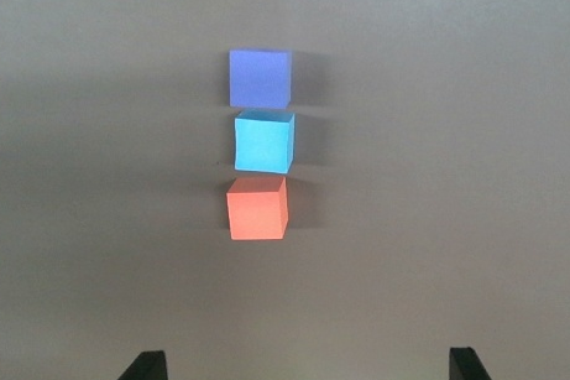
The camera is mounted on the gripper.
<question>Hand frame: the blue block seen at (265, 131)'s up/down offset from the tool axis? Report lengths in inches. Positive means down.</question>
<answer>-2.9</answer>
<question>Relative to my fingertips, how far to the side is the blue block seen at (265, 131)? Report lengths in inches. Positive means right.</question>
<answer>-2.8</answer>
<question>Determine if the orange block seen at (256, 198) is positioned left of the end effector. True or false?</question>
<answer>true</answer>
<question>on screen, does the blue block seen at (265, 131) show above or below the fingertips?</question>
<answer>above</answer>
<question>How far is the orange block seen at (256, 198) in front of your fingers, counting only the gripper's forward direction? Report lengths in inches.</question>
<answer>15.9</answer>
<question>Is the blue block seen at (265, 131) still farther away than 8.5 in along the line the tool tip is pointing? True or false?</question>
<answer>true</answer>
